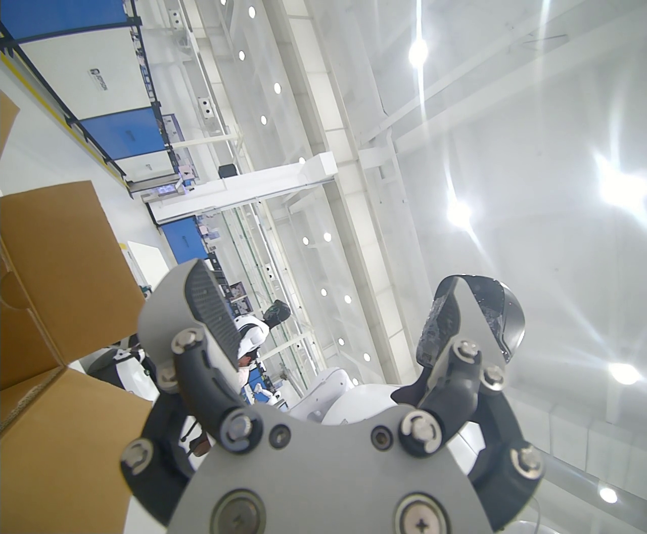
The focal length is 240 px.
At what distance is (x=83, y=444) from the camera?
0.214 metres

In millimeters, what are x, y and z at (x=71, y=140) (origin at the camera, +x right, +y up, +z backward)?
(-3245, 1572, -2746)

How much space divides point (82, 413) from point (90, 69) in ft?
11.588

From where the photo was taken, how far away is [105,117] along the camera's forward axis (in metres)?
2.839

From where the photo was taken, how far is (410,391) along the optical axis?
462mm

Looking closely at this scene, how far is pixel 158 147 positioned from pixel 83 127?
107.5 cm

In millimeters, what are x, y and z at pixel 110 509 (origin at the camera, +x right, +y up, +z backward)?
(-182, -201, -174)

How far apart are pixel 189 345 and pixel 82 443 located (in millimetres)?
287

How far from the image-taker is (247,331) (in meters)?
1.881

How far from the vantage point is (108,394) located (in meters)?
0.304

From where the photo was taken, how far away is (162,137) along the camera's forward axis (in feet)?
11.964

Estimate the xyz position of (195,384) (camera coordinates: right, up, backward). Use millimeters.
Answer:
(-40, -35, -69)

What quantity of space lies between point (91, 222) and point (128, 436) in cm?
27.4

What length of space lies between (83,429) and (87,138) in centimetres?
468.9

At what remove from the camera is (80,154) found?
9.563 ft

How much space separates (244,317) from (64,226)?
1825 mm

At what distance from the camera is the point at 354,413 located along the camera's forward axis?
427 millimetres

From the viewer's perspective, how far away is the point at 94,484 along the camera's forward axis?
7.29 inches
